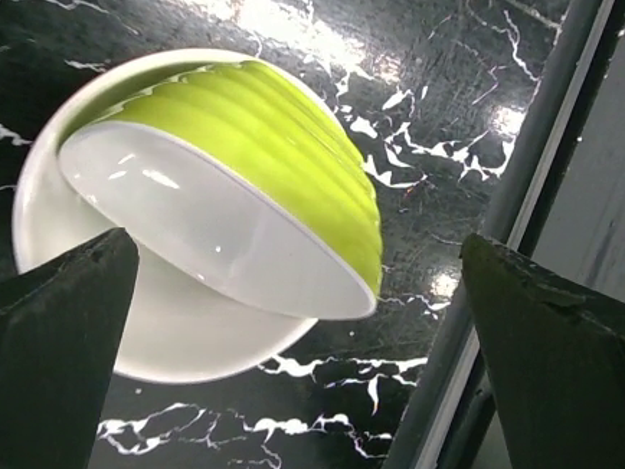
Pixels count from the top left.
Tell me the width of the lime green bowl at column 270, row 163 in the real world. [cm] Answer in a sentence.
It's about 8.8 centimetres across.
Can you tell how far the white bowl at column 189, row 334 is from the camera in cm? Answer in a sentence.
The white bowl at column 189, row 334 sits about 20.6 centimetres away.
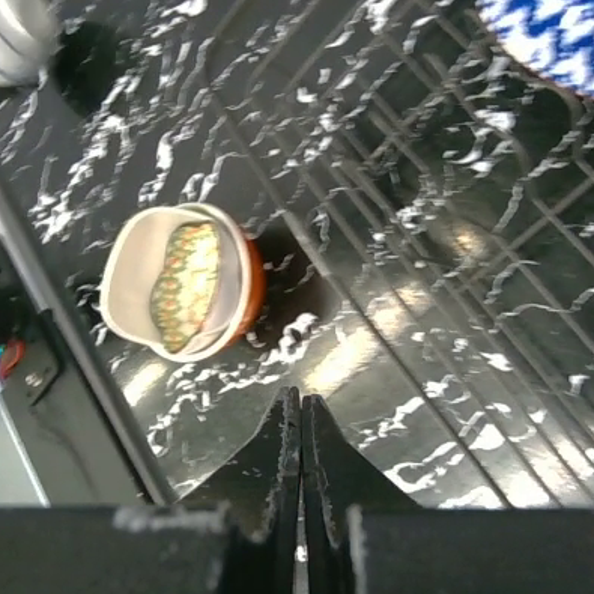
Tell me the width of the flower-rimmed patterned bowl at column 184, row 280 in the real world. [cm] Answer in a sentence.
It's about 11.3 centimetres across.
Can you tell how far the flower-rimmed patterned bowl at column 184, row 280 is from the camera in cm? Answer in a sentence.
The flower-rimmed patterned bowl at column 184, row 280 sits about 45.9 centimetres away.
